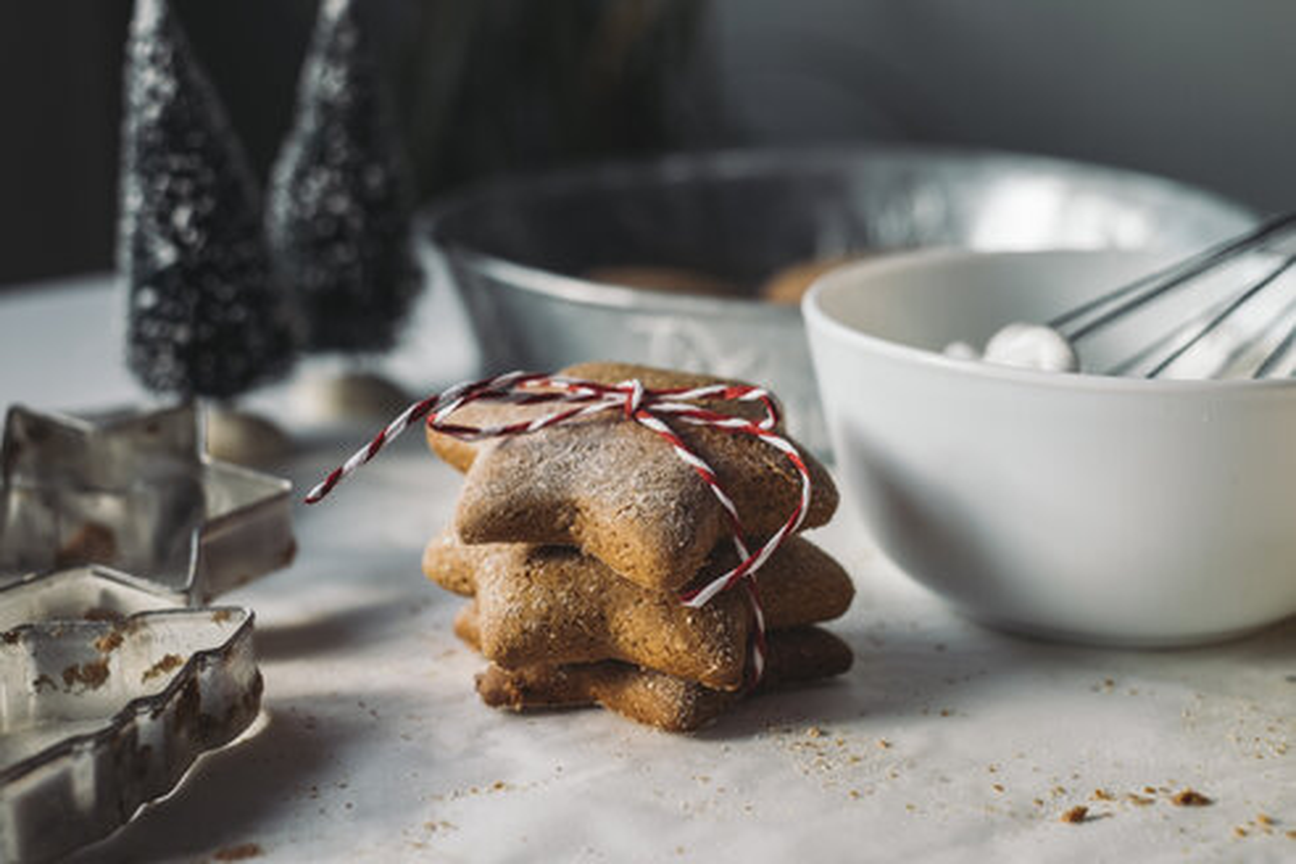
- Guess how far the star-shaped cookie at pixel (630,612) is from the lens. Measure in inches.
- Its depth is about 15 in.
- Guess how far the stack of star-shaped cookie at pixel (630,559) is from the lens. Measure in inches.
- Its depth is about 15 in.
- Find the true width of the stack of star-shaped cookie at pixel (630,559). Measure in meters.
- Something like 0.07 m.
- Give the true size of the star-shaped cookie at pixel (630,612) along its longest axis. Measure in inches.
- About 3 in, I think.
